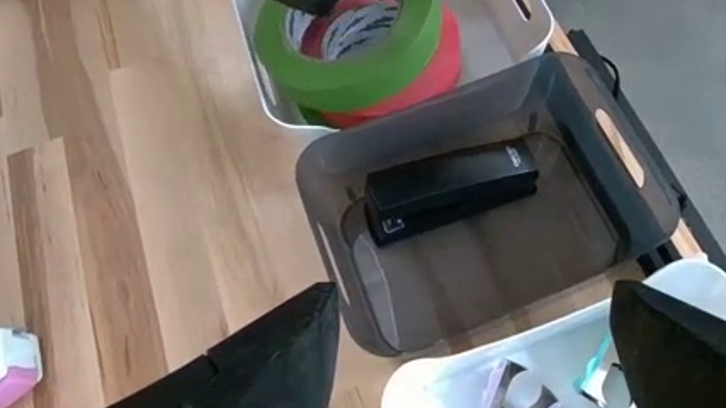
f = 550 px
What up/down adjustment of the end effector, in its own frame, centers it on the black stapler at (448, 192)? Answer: Move the gripper 0.060 metres down.
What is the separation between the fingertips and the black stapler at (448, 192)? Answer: It's 0.248 metres.
